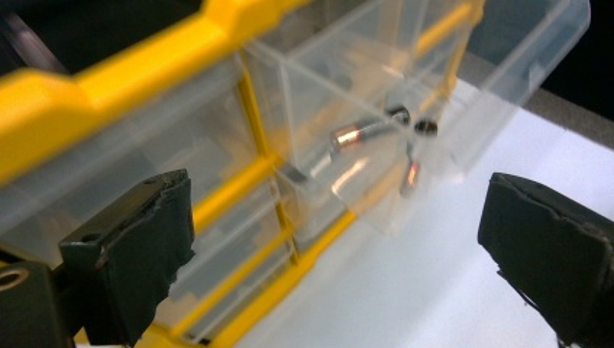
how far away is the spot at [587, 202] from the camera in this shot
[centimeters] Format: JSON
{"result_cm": 39.7}

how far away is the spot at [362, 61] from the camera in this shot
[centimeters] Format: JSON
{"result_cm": 17.7}

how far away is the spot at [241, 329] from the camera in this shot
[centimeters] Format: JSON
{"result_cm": 31.7}

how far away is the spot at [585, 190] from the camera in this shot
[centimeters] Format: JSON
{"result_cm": 40.7}

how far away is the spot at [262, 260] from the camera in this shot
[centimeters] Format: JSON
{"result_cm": 26.7}

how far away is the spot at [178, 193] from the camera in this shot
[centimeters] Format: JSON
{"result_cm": 8.4}

